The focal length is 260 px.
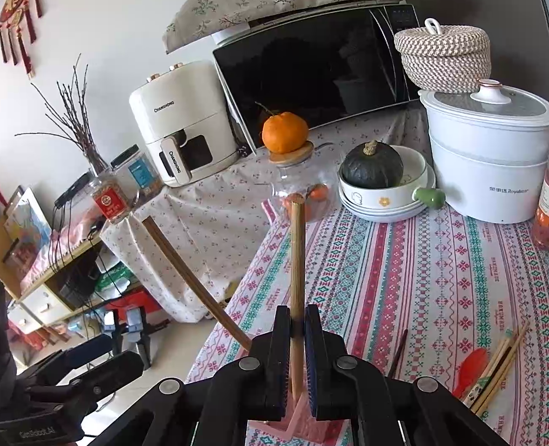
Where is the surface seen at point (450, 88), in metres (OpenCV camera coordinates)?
(0.261, -0.217, 0.291)

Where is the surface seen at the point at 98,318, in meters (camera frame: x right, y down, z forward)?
(-0.782, 0.388, 0.888)

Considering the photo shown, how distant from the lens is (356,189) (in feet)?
1.209

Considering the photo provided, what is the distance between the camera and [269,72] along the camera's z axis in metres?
0.450

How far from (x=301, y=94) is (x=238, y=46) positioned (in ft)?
0.540

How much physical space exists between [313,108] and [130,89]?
62.6cm

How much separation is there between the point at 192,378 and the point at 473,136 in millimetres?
490

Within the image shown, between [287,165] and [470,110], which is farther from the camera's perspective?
[287,165]

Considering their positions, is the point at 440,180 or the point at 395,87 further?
the point at 395,87

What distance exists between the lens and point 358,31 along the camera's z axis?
15.90 inches

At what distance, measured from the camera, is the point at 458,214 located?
1.120ft

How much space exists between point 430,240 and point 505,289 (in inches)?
5.32

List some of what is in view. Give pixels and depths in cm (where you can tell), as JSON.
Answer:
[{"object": "patterned tabletop", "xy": [465, 287], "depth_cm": 24.9}, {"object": "darker chopstick", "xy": [195, 283]}, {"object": "pink holder", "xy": [297, 418], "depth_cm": 13.9}, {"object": "pale wooden chopstick", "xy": [297, 262], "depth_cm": 11.7}]

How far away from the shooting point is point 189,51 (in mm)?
658

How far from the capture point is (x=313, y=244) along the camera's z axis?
0.420 meters

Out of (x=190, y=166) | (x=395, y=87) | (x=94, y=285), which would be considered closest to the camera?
(x=395, y=87)

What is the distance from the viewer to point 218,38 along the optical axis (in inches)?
16.02

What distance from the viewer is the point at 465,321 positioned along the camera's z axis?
0.218 metres
